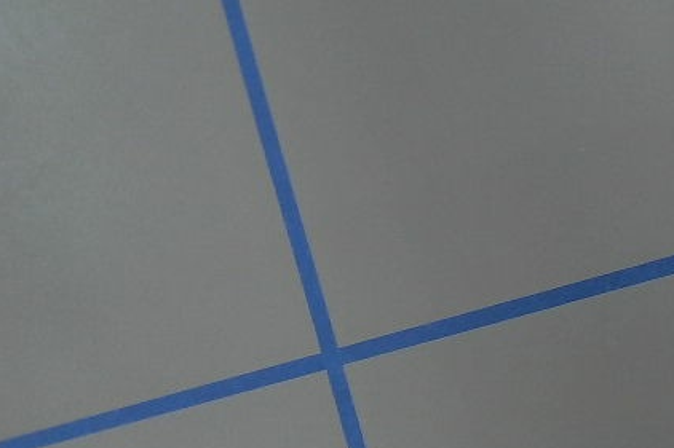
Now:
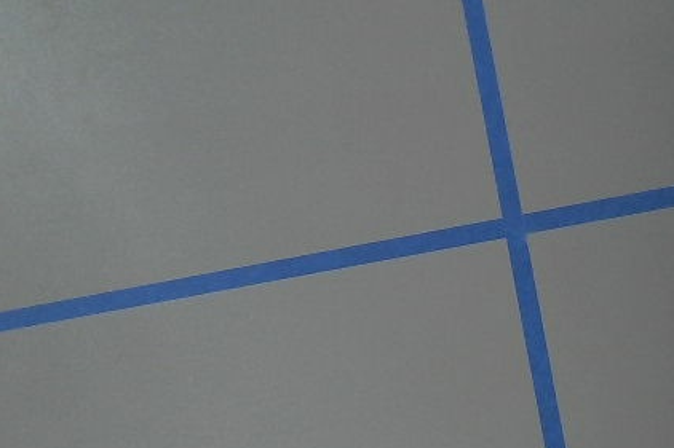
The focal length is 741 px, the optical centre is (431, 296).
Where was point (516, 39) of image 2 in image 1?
[318, 198]
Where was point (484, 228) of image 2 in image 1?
[306, 363]
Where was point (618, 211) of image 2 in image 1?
[418, 339]
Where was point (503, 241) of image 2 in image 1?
[324, 373]
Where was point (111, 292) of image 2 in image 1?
out of view
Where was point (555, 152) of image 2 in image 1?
[359, 292]
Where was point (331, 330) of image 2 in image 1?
out of view
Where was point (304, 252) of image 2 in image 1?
[152, 397]
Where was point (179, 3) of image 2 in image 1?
[26, 189]
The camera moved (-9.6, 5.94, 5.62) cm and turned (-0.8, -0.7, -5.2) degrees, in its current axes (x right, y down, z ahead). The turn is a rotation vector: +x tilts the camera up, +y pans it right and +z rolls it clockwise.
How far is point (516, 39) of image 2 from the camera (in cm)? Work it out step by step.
Match in image 1: (318, 198)
Lens distortion: small
Corrected for the turn = (318, 198) rotated by (0.8, 0.7, 5.2) degrees = (337, 178)
Parallax in x = 337 − 516 = -179 px
Pixels from centre = 337 − 431 = -94 px
Depth = (focal length × move right − pixels from centre × move ahead) ÷ parallax = (741 × (-9.6) − (-94) × 5.62) ÷ (-179) = (-7113.6 − (-528.28)) ÷ (-179) = -6585.32 ÷ (-179) = 36.8 cm
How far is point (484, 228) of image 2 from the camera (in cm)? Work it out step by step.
Match in image 1: (306, 363)
Lens distortion: small
Corrected for the turn = (306, 363) rotated by (0.8, 0.7, 5.2) degrees = (310, 341)
Parallax in x = 310 − 484 = -174 px
Pixels from centre = 310 − 431 = -121 px
Depth = (focal length × move right − pixels from centre × move ahead) ÷ parallax = (741 × (-9.6) − (-121) × 5.62) ÷ (-174) = (-7113.6 − (-680.02)) ÷ (-174) = -6433.58 ÷ (-174) = 37.0 cm
